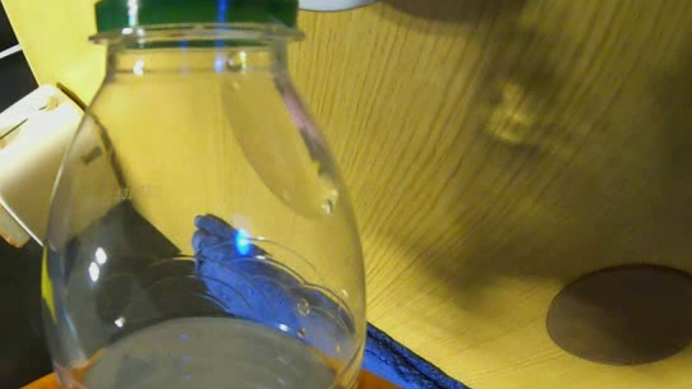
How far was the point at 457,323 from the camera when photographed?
0.846 ft

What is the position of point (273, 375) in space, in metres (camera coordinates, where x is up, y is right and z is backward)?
(-0.041, -0.012, -0.073)

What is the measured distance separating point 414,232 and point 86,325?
184mm

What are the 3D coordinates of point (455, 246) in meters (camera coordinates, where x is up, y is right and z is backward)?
(-0.031, 0.060, -0.212)

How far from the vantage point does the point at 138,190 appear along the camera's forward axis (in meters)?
0.060

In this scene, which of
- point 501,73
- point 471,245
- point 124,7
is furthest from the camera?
point 471,245

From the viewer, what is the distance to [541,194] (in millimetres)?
159

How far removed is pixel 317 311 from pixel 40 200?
39.8cm

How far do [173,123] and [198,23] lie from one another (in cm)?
2.0

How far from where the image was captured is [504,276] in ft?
0.669

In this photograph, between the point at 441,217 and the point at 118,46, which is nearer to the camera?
the point at 118,46

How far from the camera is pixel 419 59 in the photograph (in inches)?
5.85

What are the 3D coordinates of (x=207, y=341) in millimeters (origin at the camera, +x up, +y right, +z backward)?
(-31, -23, -67)

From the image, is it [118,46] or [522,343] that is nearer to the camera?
[118,46]

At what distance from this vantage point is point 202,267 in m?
0.064

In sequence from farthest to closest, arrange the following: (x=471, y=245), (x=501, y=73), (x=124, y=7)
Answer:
(x=471, y=245) > (x=501, y=73) > (x=124, y=7)

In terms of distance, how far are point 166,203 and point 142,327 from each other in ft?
0.088

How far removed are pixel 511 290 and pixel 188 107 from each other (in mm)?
203

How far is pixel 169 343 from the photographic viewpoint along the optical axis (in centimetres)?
6.5

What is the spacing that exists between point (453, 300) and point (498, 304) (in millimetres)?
32

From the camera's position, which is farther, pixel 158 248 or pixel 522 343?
pixel 522 343

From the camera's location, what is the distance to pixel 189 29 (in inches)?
2.38

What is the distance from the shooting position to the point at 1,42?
473mm
